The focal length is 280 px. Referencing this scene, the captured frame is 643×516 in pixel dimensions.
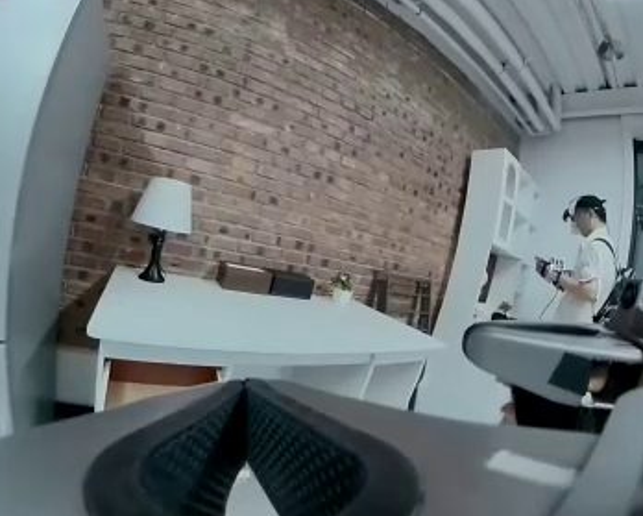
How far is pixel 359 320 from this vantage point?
3.870 feet

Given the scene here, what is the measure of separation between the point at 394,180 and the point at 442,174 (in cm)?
52.5

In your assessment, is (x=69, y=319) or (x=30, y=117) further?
(x=69, y=319)

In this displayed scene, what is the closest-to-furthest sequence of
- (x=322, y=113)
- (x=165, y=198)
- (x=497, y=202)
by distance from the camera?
1. (x=165, y=198)
2. (x=322, y=113)
3. (x=497, y=202)

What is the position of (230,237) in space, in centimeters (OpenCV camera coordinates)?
(-38.9, -8.7, 114.6)

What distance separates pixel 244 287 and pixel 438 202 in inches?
59.85

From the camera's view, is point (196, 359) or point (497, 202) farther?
point (497, 202)

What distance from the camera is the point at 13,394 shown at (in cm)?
35.0

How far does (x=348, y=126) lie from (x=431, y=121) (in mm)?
772

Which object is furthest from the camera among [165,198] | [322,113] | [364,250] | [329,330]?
[364,250]

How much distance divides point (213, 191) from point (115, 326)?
73.9 cm

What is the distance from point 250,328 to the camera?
2.437ft

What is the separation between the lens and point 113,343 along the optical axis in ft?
1.58

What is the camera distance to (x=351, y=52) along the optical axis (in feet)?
4.46

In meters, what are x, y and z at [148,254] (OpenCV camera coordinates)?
(-0.674, -0.010, 0.957)

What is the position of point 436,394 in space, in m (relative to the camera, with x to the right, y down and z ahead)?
(0.903, 1.019, 2.031)

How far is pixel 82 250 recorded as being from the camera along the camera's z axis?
800 millimetres

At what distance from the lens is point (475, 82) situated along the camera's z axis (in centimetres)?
209.0

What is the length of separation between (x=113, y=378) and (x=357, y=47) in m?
1.87

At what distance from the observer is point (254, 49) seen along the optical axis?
1053 mm

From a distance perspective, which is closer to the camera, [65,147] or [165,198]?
[65,147]

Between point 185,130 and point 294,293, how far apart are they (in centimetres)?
83.2

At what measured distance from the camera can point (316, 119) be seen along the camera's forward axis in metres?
1.29
